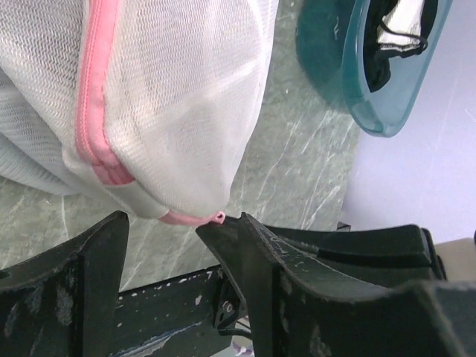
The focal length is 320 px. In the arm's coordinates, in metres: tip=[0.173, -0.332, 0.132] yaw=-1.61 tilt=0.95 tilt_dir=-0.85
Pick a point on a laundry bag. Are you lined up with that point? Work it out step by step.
Laundry bag: at (92, 96)
Going straight down, the gripper lands at: (69, 169)
Error right in the picture ≈ -0.045 m (measured in the arm's xy plane; from this camera angle, the point appears right of the landing spot)
Error up in the picture ≈ 0.056 m
Picture right, in the arm's axes = (cos(yaw), sin(yaw)) = (cos(-1.61), sin(-1.61)) = (-0.039, -0.999)
Picture up, in the arm's axes = (-sin(yaw), cos(yaw)) = (0.999, -0.039)
Move = error right · picture right + error up · picture up = -0.045 · (-0.039, -0.999) + 0.056 · (0.999, -0.039) = (0.058, 0.043) m
Target = tip + move = (0.173, -0.332) + (0.058, 0.043) = (0.231, -0.289) m
Distance to move = √(0.058² + 0.043²) = 0.072 m
Lined up (within 0.02 m)? 0.072 ≥ 0.02, so no
